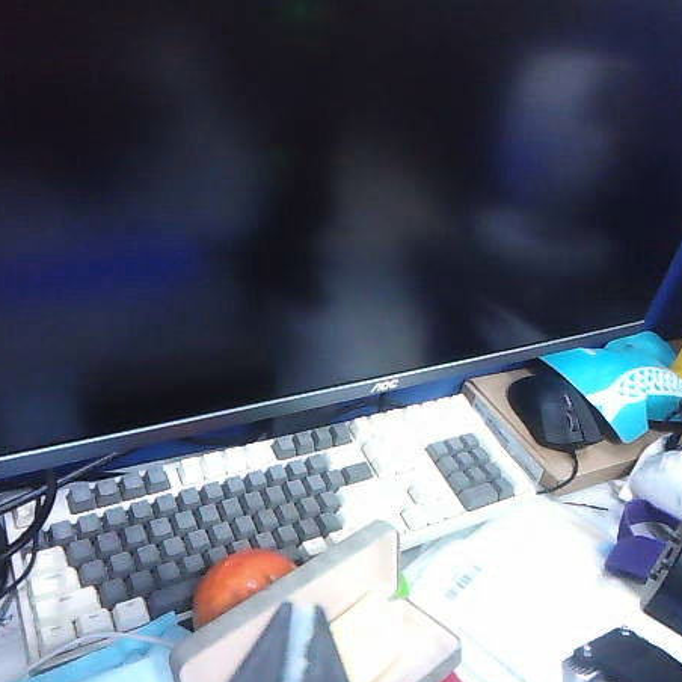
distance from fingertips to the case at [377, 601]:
0.404 meters
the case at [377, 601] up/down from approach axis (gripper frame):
down 0.308 meters
